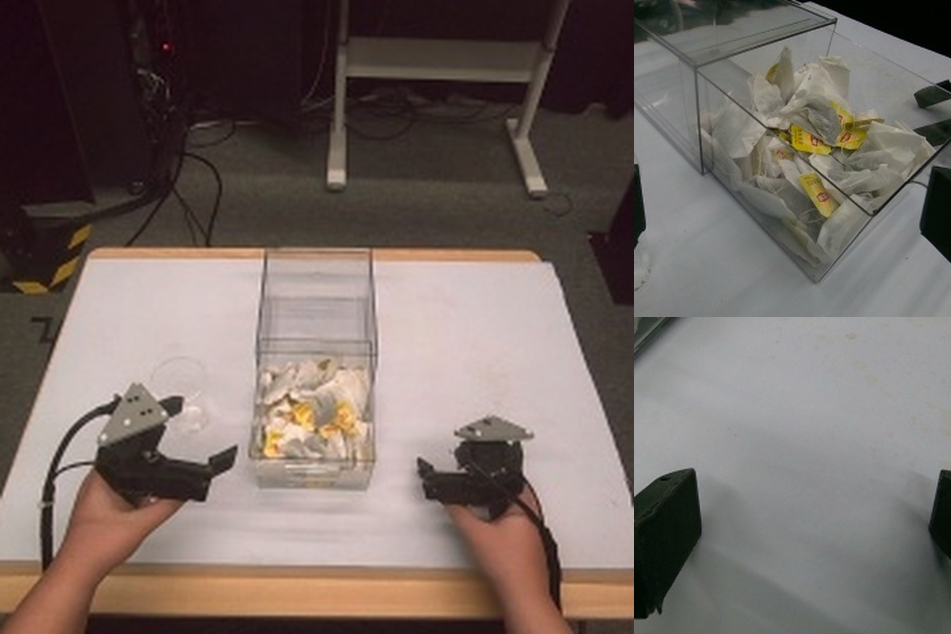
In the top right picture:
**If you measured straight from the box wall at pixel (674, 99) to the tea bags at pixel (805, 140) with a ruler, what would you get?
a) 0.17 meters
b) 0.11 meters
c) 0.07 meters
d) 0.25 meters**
b

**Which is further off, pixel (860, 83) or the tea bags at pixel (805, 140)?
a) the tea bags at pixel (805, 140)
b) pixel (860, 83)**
b

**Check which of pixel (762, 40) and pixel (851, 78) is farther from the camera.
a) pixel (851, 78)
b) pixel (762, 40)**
a

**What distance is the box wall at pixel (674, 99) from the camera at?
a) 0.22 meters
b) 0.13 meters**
a

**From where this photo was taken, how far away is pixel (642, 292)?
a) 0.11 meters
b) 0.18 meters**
b

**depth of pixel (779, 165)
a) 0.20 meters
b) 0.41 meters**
a

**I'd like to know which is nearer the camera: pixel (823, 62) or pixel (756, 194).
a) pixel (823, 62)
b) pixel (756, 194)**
b

